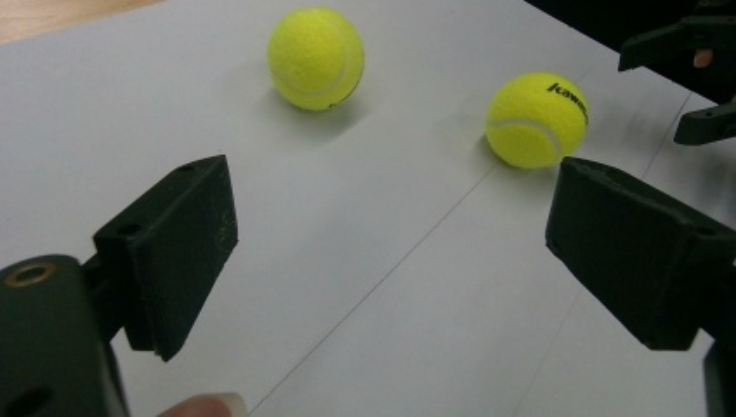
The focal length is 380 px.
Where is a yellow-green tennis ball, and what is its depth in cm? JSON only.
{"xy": [537, 108], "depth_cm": 23.7}
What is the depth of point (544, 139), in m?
0.241
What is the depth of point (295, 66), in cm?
23.3
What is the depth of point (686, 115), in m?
0.229
